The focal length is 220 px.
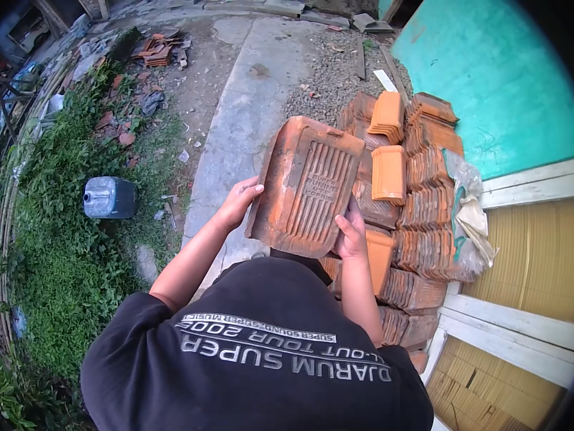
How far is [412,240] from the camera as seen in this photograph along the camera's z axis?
98.4 centimetres

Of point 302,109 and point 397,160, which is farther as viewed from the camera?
point 302,109

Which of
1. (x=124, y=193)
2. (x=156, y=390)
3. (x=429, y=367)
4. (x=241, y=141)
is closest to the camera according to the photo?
(x=156, y=390)

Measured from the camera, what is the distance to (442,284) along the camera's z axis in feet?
3.001

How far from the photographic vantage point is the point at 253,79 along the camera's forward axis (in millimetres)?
1628

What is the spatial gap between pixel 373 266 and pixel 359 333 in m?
0.764

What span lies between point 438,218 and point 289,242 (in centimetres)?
76.4

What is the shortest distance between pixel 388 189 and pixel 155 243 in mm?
1549

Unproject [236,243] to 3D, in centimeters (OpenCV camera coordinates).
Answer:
(-35.0, 19.5, 149.4)

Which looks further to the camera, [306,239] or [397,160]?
[397,160]

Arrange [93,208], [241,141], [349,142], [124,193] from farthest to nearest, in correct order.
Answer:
[241,141] > [124,193] > [93,208] > [349,142]

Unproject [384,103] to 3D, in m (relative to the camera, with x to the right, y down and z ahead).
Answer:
(0.567, -0.653, 1.064)

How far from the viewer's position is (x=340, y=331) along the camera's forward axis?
27.4 centimetres

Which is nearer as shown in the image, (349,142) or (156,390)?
(156,390)

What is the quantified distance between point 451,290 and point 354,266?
86.3 centimetres

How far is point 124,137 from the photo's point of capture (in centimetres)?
140.9

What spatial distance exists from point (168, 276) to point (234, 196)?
223 mm

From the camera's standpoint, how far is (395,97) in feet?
3.426

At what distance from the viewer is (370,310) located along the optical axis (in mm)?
463

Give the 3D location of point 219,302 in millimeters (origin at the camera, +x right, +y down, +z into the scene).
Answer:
(-92, 119, 276)

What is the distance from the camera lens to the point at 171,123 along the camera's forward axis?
5.147 feet

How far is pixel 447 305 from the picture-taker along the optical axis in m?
0.885

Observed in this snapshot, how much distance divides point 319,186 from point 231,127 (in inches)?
54.09
